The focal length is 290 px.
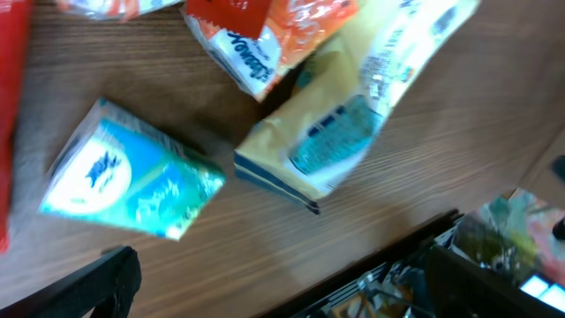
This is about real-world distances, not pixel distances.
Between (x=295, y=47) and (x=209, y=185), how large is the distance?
86 millimetres

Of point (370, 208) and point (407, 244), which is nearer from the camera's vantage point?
point (370, 208)

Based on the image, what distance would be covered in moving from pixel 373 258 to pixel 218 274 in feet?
0.975

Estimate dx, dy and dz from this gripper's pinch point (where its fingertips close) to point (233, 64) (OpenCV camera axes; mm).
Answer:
(-21, -77, 34)

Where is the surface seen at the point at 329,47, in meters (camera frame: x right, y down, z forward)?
(0.027, -0.064, 0.162)

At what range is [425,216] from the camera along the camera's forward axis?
508mm

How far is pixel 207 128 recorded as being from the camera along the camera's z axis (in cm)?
17.6

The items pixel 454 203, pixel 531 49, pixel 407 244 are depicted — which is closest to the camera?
pixel 531 49

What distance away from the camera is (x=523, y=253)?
2.037 meters

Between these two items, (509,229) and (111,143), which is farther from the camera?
(509,229)

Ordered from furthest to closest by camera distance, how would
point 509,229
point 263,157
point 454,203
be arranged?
point 509,229 → point 454,203 → point 263,157

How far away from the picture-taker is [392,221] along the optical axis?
0.436 m

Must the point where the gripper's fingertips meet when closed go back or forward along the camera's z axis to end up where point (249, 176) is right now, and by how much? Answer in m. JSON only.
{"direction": "forward", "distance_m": 0.069}

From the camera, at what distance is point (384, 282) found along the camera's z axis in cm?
48.4

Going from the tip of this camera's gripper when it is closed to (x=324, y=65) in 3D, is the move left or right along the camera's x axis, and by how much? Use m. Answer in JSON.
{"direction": "right", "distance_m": 0.025}

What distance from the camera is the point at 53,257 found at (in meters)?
0.168

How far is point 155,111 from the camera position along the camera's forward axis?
0.153 meters

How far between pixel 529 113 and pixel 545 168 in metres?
0.382

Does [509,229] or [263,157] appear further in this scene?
[509,229]

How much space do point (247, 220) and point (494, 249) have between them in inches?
97.03

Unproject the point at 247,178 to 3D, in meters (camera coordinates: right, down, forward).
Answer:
(-0.020, 0.011, 0.166)

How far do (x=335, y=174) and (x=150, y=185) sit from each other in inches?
4.09

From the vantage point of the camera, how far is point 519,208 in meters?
2.127

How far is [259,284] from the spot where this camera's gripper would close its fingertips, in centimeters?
25.1

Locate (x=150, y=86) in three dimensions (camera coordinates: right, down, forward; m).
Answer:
(-0.067, -0.037, 0.144)

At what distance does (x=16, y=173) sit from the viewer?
13.4 centimetres
